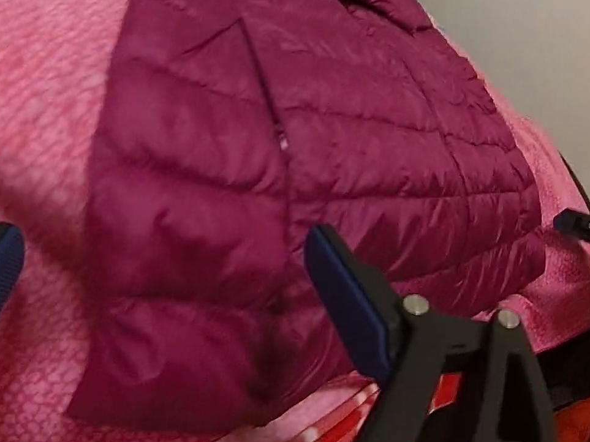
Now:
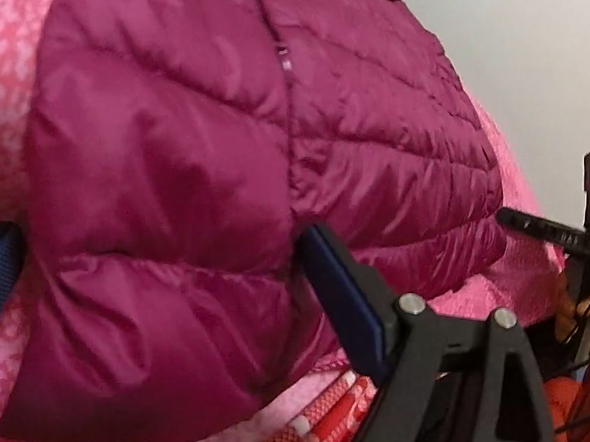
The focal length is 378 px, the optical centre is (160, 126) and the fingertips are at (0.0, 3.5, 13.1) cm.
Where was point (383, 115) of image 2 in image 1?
[380, 171]
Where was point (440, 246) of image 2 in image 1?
[460, 274]
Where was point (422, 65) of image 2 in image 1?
[443, 101]
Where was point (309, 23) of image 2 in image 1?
[310, 100]
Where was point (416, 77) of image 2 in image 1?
[430, 119]
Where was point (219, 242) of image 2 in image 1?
[221, 288]
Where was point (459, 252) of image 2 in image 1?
[488, 275]
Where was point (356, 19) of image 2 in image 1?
[365, 78]
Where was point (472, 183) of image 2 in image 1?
[498, 208]
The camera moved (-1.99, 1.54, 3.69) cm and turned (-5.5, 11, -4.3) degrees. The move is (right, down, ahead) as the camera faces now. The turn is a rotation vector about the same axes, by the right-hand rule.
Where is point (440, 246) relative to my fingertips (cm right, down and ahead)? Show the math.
Match in image 1: (460, 274)
Lens distortion: too large to triangulate
Estimated depth ≈ 16.2 cm
Right of the camera ≈ 15.8 cm
Down from the camera ≈ 6.8 cm
From the fingertips = (right, down, depth) − fingertips = (15.8, 6.8, 16.2) − (0.0, 3.5, 13.1) = (15.8, 3.3, 3.1) cm
Between the fingers? no
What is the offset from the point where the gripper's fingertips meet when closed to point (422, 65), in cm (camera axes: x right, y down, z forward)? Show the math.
Match in image 1: (443, 101)
Lens distortion: too large to triangulate
Estimated depth ≈ 22.1 cm
Right of the camera ≈ 18.8 cm
Down from the camera ≈ -4.4 cm
From the fingertips = (right, down, depth) − fingertips = (18.8, -4.4, 22.1) − (0.0, 3.5, 13.1) = (18.8, -7.9, 9.0) cm
Between the fingers? no
